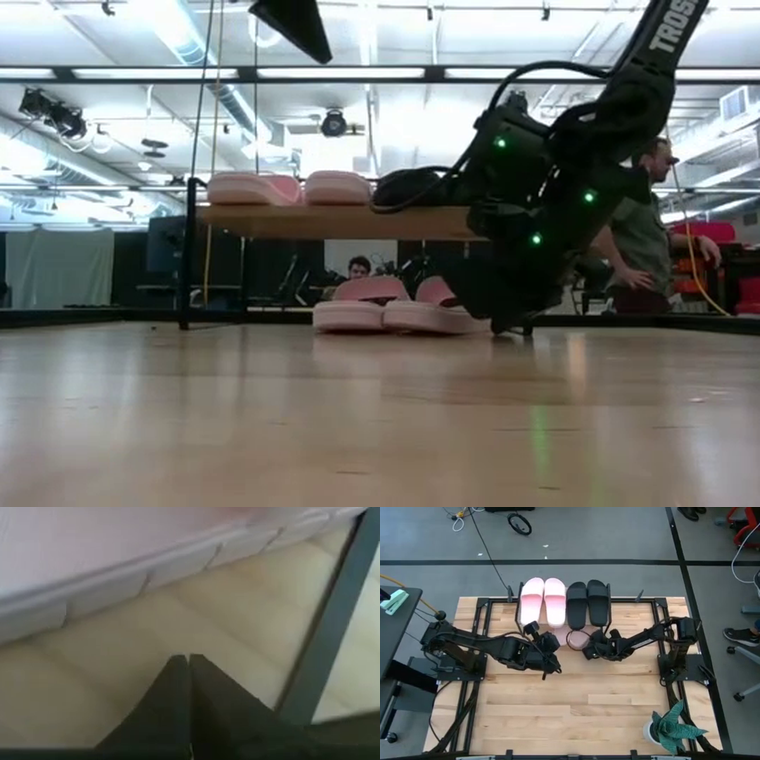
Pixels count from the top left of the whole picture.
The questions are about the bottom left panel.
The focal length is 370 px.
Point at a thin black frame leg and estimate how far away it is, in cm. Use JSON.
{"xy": [340, 602], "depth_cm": 13.1}
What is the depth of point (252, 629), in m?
0.123
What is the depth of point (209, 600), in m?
0.124
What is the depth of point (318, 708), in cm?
11.4
